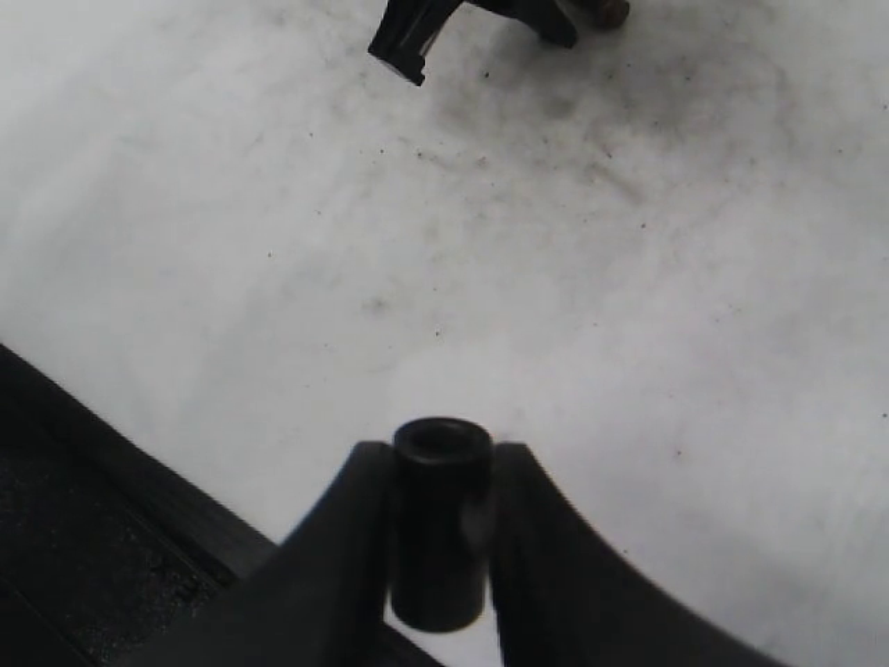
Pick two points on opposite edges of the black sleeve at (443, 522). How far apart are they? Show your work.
Physical size ≈ 3.5 cm
Edges: (443, 417), (443, 632)
Size in the image = 632 - 417 = 215 px
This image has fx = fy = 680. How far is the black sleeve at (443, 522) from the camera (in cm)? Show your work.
Depth = focal length * physical size / size in the image = 680 * 3.5 / 215 = 11.1 cm
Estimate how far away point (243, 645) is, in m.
0.06
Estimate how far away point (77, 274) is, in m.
0.38
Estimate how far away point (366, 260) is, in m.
0.34
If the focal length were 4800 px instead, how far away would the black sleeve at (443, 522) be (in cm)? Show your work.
Depth = focal length * physical size / size in the image = 4800 * 3.5 / 215 = 78.1 cm
